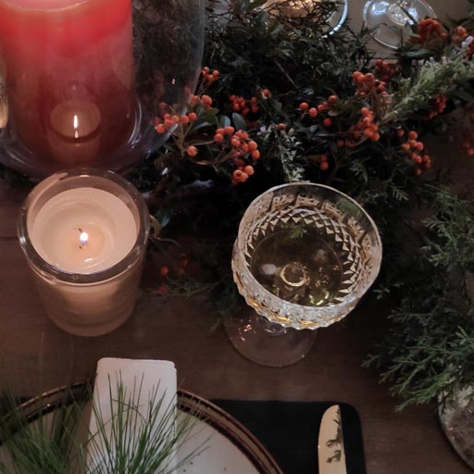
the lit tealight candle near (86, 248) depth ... 73 centimetres
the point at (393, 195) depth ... 75 centimetres
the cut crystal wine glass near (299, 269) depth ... 75 centimetres
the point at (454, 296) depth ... 72 centimetres
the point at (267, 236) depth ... 75 centimetres
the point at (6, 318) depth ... 77 centimetres
